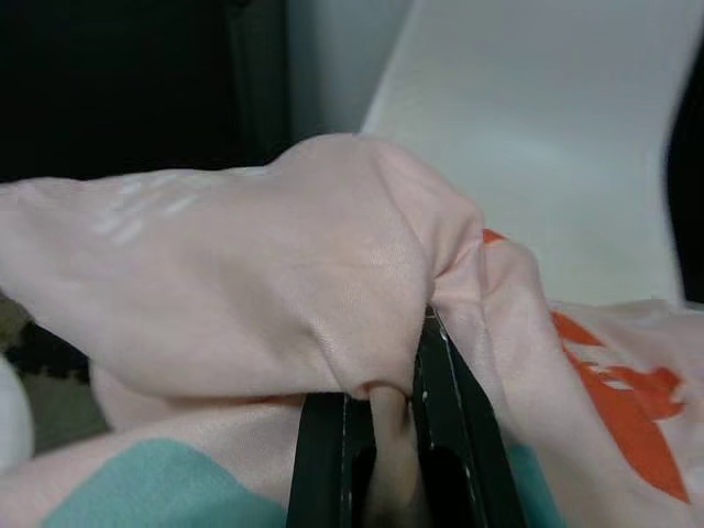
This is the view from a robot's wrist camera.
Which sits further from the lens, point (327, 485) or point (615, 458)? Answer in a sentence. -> In this photo, of point (615, 458) and point (327, 485), the more distant one is point (615, 458).
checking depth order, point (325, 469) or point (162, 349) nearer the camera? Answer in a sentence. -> Of point (325, 469) and point (162, 349), the shallower in depth is point (325, 469).
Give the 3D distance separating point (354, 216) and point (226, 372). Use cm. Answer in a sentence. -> The segment joining point (354, 216) and point (226, 372) has a length of 4 centimetres.
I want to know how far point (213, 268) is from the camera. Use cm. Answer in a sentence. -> In camera coordinates, point (213, 268) has a depth of 10 centimetres.
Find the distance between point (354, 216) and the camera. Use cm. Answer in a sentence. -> The z-distance from the camera to point (354, 216) is 10 centimetres.
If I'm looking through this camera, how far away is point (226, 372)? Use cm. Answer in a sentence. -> Point (226, 372) is at a depth of 8 centimetres.
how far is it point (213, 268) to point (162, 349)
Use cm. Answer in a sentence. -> Point (213, 268) and point (162, 349) are 2 centimetres apart.
